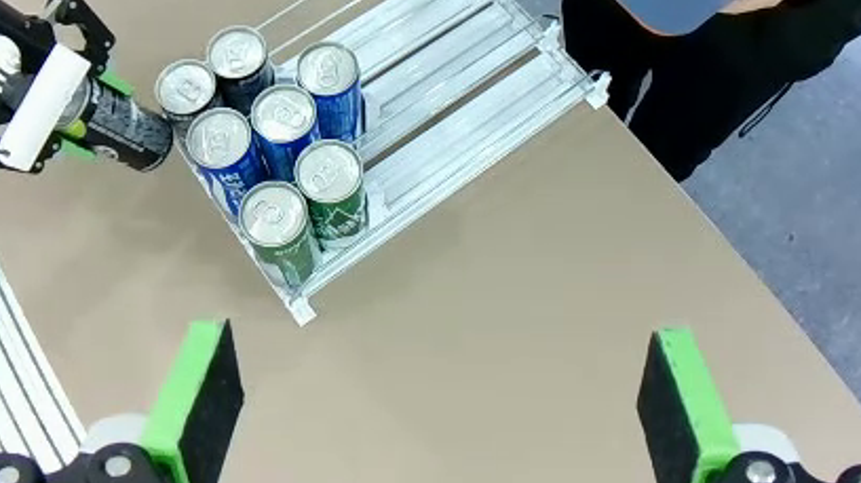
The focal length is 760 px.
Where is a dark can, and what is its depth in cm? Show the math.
Pixel: (239, 51)
Endpoints: (218, 77), (268, 59)
Size in the image = √((268 − 218)² + (77 − 59)²) = 53 px
Physical size ≈ 4.5 cm
Depth = focal length × physical size ÷ size in the image = 760 × 4.5 ÷ 53 = 64.5 cm
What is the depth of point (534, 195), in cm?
71.8
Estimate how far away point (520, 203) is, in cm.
71.3
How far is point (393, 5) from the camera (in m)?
0.802
